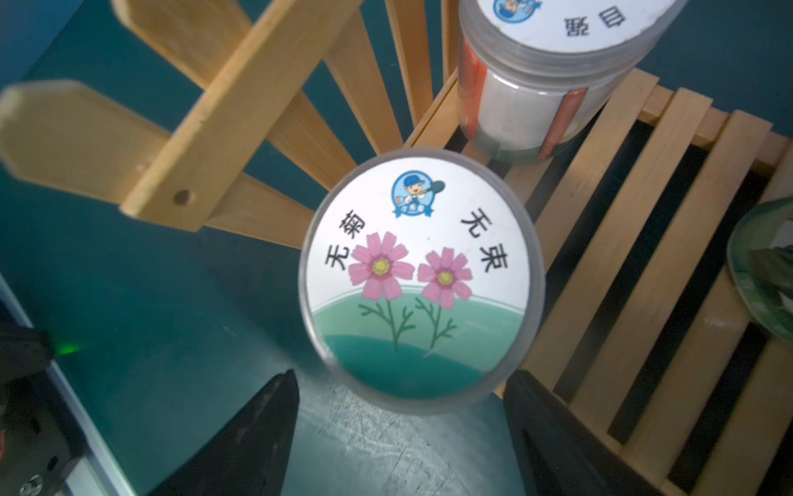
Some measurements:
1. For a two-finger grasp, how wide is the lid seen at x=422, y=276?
~0.08 meters
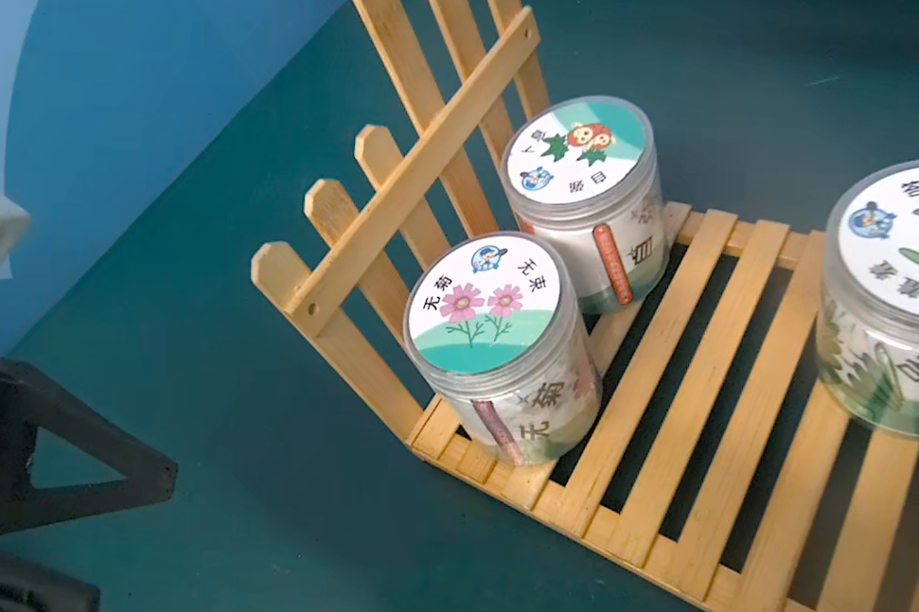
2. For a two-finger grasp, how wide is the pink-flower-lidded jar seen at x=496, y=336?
~0.08 meters
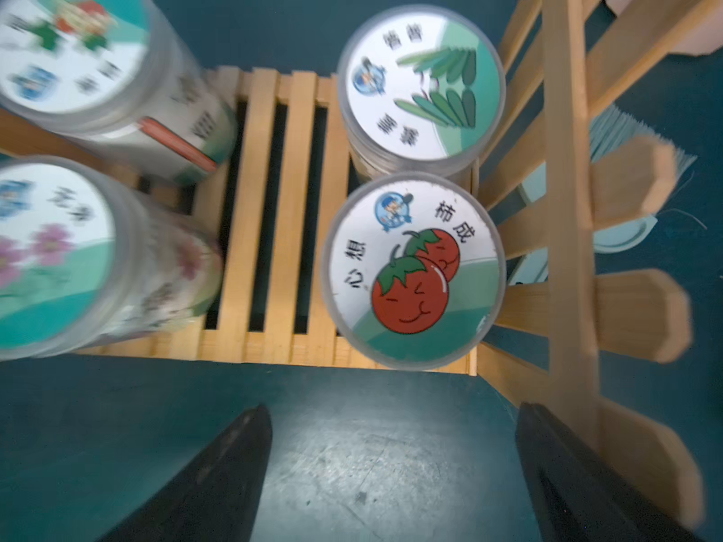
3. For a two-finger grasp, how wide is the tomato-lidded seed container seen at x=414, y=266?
~0.08 meters
